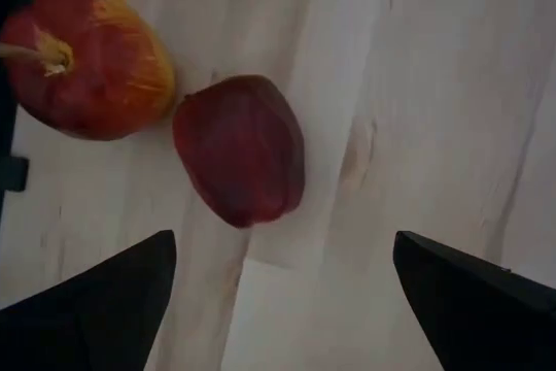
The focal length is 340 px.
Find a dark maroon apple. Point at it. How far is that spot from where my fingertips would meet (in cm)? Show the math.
Where the fingertips would meet: pixel (289, 245), depth ≈ 10.9 cm
Dark maroon apple: pixel (239, 142), depth ≈ 14.6 cm
Forward = object depth - fingertip depth = 14.6 - 10.9 = 3.7 cm
Right of the fingertips ≈ -1.8 cm
Down from the fingertips ≈ -3.8 cm
Distance = √(forward² + right² + down²) = √(3.7² + (-1.8)² + (-3.8)²) = 5.6 cm
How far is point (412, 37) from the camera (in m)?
0.184
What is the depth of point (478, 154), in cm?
17.8
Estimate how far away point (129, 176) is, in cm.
22.7
